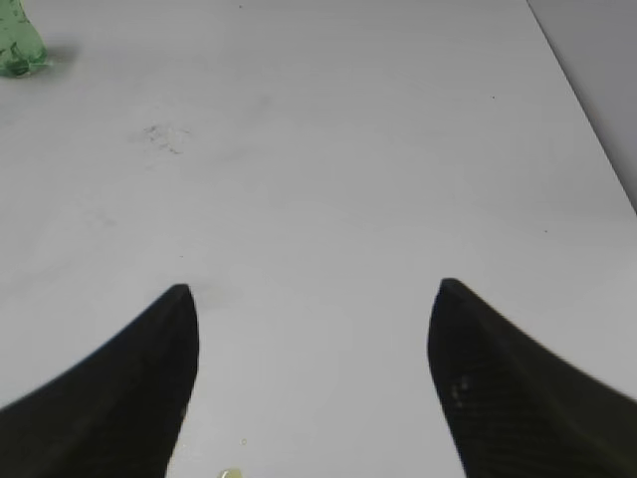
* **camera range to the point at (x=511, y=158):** 454 mm
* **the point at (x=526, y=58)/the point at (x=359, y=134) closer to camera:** The point at (x=359, y=134)
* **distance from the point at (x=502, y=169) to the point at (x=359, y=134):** 136 mm
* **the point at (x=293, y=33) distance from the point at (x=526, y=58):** 267 mm
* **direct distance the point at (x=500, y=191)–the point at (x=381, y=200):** 105 mm
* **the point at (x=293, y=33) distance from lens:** 584 mm
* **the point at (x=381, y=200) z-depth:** 425 mm
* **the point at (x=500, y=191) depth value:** 430 mm
